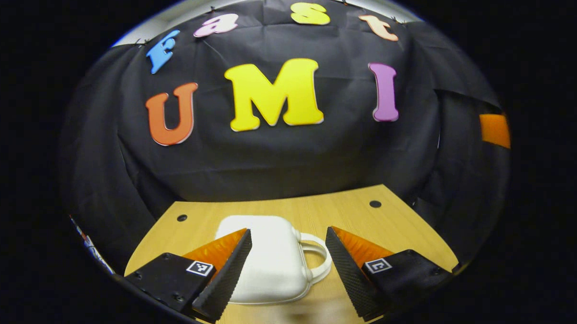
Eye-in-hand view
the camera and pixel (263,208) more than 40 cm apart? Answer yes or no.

Yes.

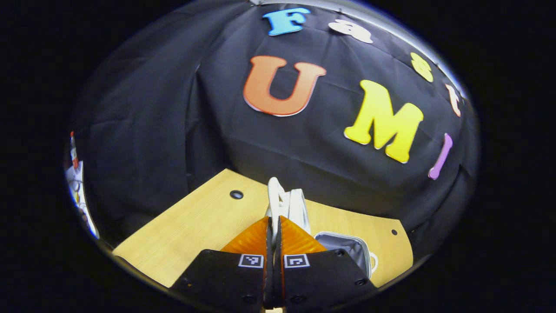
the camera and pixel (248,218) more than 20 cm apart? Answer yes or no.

Yes.

